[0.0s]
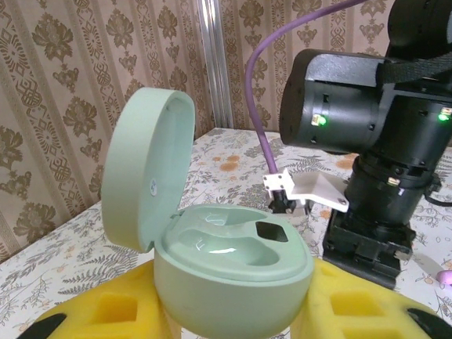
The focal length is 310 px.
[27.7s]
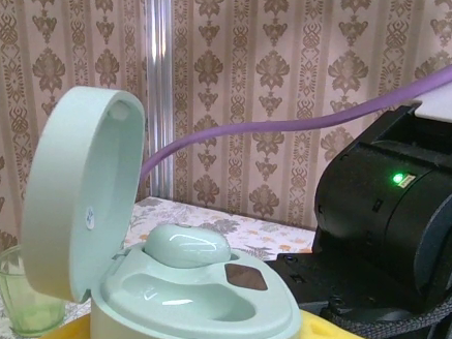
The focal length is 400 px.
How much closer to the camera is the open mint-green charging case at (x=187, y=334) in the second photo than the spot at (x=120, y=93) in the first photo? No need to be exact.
22 inches.
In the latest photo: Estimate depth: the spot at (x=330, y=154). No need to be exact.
31 inches.
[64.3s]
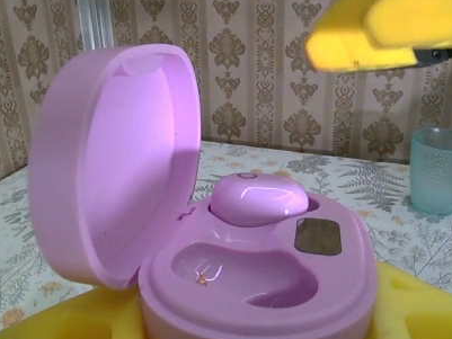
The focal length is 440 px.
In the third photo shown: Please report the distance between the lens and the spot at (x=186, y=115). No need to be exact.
4 inches.
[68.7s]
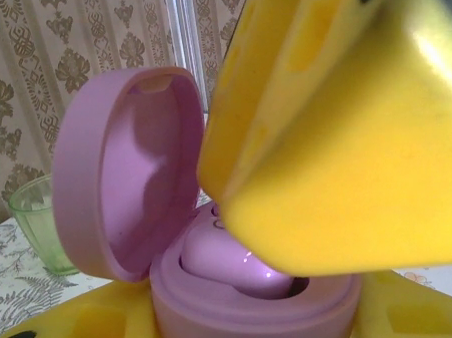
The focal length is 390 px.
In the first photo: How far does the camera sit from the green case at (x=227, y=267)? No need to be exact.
3 inches.
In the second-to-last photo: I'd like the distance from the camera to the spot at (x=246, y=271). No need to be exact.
3 inches.
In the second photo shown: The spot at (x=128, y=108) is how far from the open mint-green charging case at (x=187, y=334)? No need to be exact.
2 inches.
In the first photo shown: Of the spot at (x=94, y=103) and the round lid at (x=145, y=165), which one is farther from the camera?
The spot at (x=94, y=103).
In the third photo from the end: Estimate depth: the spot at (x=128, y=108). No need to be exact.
4 inches.
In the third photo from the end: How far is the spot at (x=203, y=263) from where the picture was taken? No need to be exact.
4 inches.
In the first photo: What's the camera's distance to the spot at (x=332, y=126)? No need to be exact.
8 inches.
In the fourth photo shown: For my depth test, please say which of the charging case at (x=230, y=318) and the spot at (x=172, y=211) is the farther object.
The spot at (x=172, y=211).
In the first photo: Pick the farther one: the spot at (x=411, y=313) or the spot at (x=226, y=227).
The spot at (x=226, y=227).
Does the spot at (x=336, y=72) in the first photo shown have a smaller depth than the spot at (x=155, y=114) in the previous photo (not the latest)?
No.
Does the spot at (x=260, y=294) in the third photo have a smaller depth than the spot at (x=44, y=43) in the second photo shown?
Yes.
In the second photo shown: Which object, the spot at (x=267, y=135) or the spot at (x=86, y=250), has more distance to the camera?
The spot at (x=267, y=135).
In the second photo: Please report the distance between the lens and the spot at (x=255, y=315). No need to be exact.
3 inches.
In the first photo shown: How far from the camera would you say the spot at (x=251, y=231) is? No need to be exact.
3 inches.
